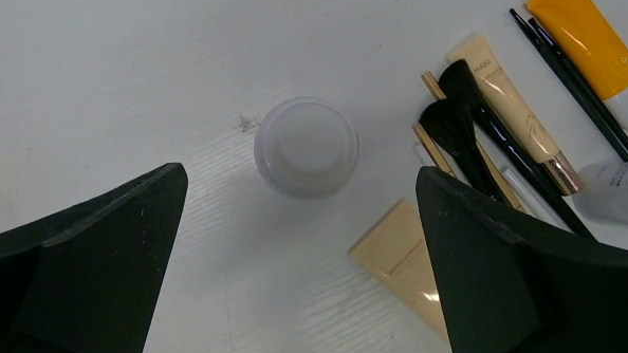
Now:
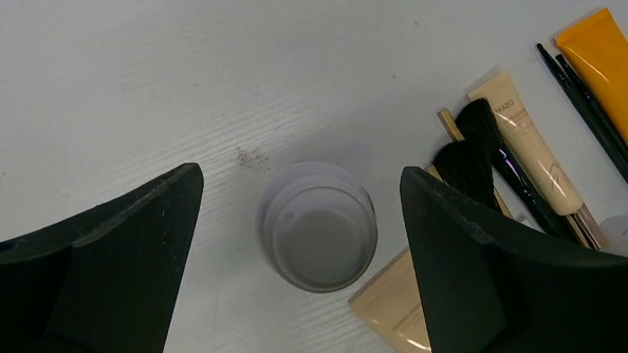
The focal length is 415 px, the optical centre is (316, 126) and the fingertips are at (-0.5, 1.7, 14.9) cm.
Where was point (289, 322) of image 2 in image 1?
[293, 274]
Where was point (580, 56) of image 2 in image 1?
[551, 18]
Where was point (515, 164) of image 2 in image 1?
[494, 117]
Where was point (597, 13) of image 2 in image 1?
out of view
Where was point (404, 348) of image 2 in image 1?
[401, 290]
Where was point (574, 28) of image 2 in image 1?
out of view
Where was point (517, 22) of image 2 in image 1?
out of view
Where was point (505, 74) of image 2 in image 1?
[482, 37]
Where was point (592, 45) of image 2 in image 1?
[561, 8]
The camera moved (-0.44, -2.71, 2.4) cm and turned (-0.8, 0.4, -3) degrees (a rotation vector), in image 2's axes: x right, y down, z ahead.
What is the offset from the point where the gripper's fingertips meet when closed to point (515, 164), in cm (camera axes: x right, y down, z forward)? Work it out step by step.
Match in image 1: (494, 117)
Lens distortion: small
Corrected for the turn = (494, 117) rotated by (0.8, -0.4, 3) degrees = (491, 120)
Shift in y = 120 - 164 = -44 px
Pixels from centre = 120 - 126 = -6 px
Depth = (focal length × move down - pixels from centre × move ahead) / shift = (415 × (-2.71) - (-6) × 2.4) / (-44) = (-1124.65 - (-14.4)) / (-44) = -1110.25 / (-44) = 25.2 cm
Right of the camera = (x - centre x) × depth / focal length = (515 - 316) × 25.2 / 415 = 12.1 cm
Down from the camera = (y - centre y) × depth / focal length = (164 - 126) × 25.2 / 415 = 2.3 cm
From the fingertips = (right, down, depth) - fingertips = (12.1, 2.3, 25.2) - (-0.5, 1.7, 14.9) = (12.6, 0.6, 10.3) cm
Is that point where the fingertips would close? no
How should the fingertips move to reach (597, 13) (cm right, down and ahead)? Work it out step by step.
Match in image 1: out of view, so can't triangulate
Depth by eye ≈ 27.6 cm
Right of the camera ≈ 19.1 cm
Down from the camera ≈ -7.7 cm
From the fingertips = (right, down, depth) - fingertips = (19.1, -7.7, 27.6) - (-0.5, 1.7, 14.9) = (19.6, -9.4, 12.7) cm
Is that point where the fingertips would close? no
